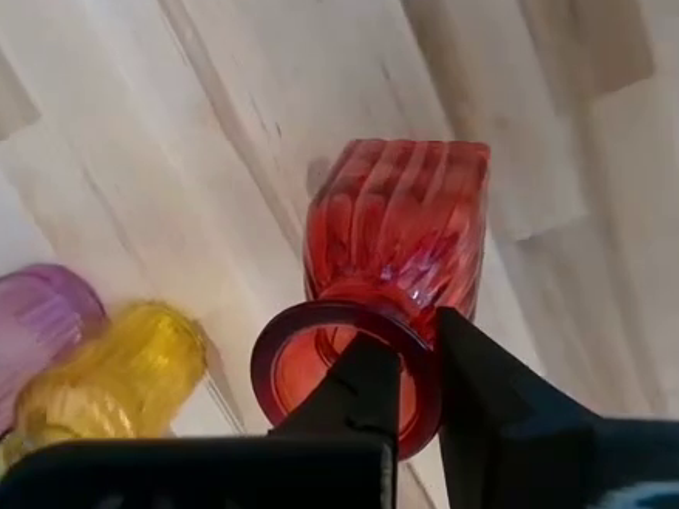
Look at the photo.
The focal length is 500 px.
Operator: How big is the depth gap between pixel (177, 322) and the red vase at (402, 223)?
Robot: 15.9 centimetres.
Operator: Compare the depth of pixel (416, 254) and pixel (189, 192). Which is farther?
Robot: Pixel (189, 192).
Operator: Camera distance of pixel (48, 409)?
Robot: 21.2 centimetres.
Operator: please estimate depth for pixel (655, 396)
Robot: 25.4 centimetres.
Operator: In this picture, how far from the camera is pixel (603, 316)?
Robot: 24.3 centimetres.
